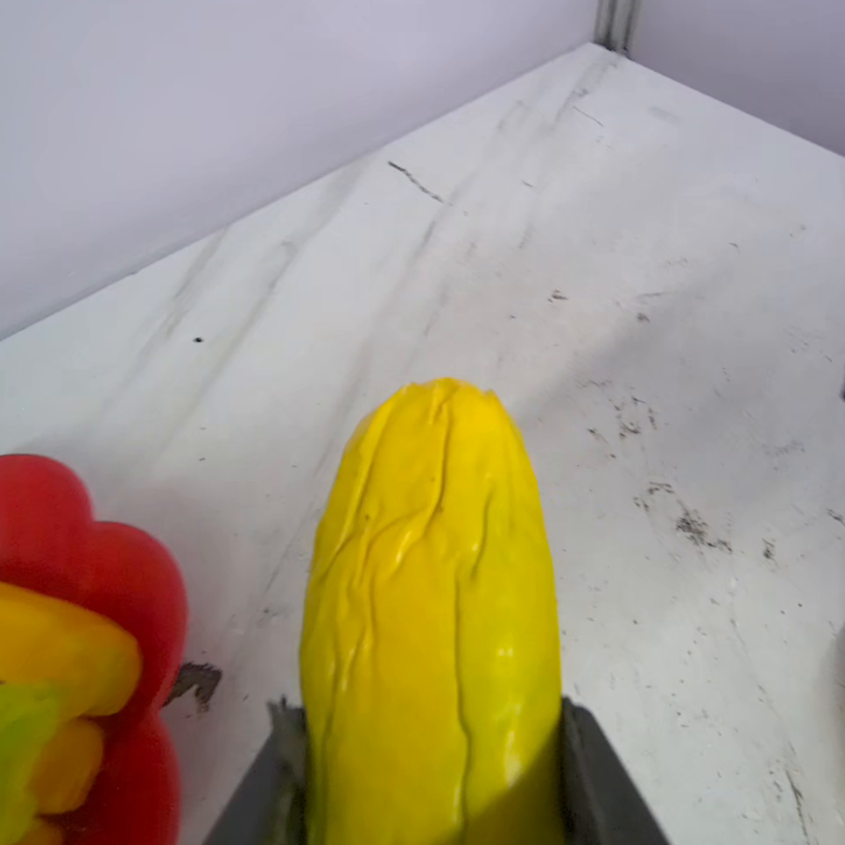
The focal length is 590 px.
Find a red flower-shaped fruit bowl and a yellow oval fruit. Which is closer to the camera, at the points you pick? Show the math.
Red flower-shaped fruit bowl: at (7, 524), depth: about 27.6 cm
Yellow oval fruit: at (433, 609), depth: about 8.9 cm
Depths: 8.9 < 27.6
Answer: yellow oval fruit
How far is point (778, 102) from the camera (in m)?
0.567
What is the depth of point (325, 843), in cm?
8.0
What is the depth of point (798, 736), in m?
0.245
